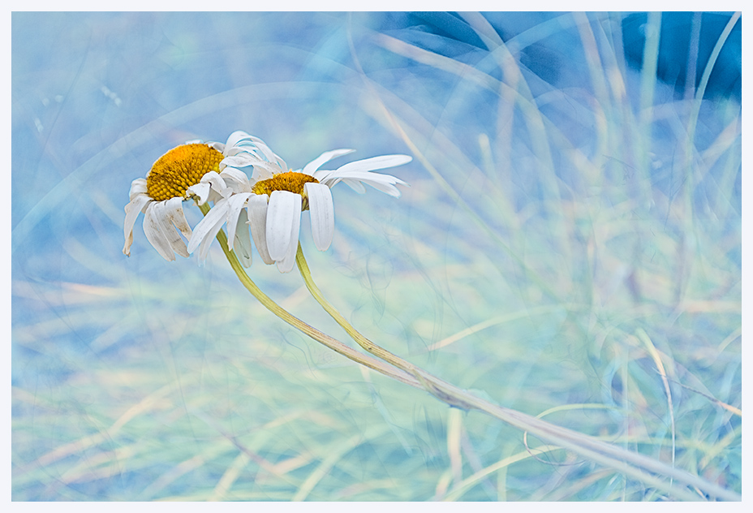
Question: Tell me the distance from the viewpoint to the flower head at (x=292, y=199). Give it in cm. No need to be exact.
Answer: Its depth is about 15 cm.

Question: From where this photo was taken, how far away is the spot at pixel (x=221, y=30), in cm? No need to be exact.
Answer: I'd say 20 cm.

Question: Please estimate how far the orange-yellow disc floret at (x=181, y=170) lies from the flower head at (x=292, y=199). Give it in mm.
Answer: My estimate is 27 mm.

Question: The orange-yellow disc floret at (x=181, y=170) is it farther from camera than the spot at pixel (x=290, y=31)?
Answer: no

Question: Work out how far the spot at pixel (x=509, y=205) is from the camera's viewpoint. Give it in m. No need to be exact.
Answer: It's about 0.20 m away.

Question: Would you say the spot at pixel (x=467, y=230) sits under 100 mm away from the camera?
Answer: no

